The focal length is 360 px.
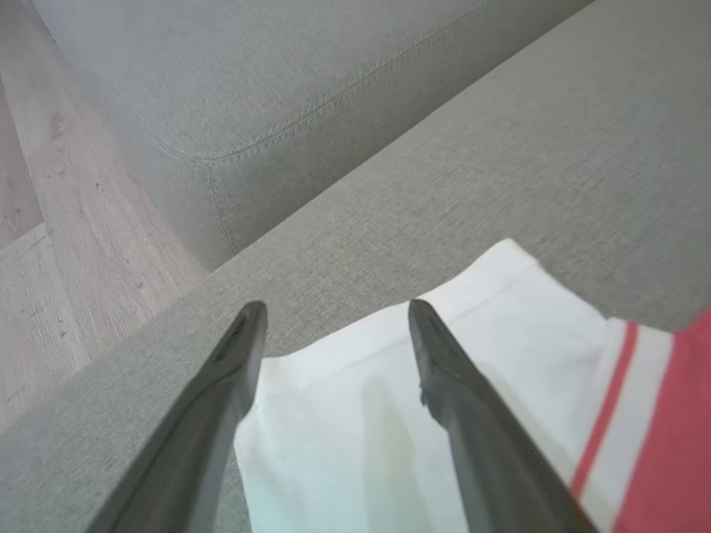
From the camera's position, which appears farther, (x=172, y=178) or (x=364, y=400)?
(x=172, y=178)

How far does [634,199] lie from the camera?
0.551ft

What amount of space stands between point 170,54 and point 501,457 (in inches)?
17.40

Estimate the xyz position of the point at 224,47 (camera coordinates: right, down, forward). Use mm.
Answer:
(-125, -211, 343)

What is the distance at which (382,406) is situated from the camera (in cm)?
13.3

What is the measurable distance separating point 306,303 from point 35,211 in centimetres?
98.5

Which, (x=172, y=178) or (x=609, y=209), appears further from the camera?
(x=172, y=178)

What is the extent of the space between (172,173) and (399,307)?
0.268 metres

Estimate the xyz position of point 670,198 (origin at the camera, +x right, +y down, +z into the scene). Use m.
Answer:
(0.140, -0.030, 0.165)

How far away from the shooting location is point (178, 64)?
0.347 metres

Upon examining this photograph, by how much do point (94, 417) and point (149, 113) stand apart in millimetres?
293

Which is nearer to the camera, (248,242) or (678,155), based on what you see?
(678,155)

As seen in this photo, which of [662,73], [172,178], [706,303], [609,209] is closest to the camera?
[706,303]

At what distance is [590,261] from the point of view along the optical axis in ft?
0.503

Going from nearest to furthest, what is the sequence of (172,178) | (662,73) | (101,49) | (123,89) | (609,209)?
(609,209) → (662,73) → (172,178) → (123,89) → (101,49)

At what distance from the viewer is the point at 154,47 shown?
1.221 ft

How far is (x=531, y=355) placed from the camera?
130mm

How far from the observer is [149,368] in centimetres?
16.6

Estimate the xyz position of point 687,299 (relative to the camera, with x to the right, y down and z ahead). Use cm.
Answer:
(12.5, 1.2, 13.7)

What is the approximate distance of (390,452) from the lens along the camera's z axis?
0.409 feet

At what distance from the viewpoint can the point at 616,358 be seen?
12.2cm

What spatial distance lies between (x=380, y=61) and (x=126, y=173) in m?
0.749

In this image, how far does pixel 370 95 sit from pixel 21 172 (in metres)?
1.062
